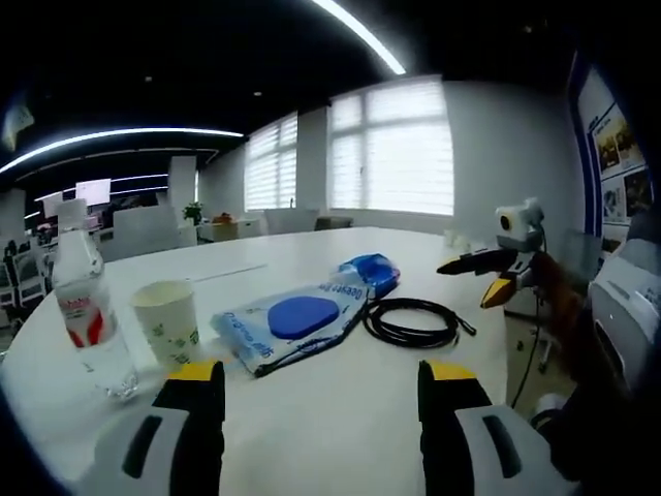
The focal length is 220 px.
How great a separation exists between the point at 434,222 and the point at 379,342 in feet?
7.055

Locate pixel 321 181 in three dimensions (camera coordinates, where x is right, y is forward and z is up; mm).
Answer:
(-63, 2967, 1146)

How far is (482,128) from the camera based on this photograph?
143.9cm

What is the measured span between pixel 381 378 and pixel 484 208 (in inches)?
84.65

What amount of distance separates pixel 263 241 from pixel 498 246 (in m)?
0.950

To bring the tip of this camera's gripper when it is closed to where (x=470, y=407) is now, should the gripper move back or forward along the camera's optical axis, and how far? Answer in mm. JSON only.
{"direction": "back", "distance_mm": 73}

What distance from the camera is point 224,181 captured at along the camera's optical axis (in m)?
4.906

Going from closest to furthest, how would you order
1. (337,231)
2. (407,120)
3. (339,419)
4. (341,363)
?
(339,419) < (341,363) < (337,231) < (407,120)

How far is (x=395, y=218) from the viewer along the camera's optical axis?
2359mm

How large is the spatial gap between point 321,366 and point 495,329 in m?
0.255

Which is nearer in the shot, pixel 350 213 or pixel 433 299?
pixel 433 299

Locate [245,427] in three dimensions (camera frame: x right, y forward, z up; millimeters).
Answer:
(-61, 123, -125)

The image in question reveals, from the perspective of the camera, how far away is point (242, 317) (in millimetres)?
254

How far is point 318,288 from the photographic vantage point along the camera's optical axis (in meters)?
0.377

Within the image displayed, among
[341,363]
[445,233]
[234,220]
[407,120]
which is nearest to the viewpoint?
[341,363]

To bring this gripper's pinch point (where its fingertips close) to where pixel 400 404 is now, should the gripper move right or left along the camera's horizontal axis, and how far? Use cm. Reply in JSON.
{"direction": "right", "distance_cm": 6.5}

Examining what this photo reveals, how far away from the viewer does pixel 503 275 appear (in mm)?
213

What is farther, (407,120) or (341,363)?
(407,120)

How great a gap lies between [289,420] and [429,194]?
2.388 m

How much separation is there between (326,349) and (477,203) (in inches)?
84.87

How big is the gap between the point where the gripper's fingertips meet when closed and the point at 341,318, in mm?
163

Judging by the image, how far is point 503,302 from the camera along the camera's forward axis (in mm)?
202

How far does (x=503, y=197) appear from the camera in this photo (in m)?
1.473

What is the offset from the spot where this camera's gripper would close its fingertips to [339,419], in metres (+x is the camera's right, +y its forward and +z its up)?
(0.013, 0.014, -0.071)

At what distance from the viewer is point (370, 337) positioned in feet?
0.838

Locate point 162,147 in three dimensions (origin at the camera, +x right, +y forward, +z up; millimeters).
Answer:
(-3878, 3566, 2725)

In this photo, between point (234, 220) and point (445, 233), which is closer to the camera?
point (445, 233)
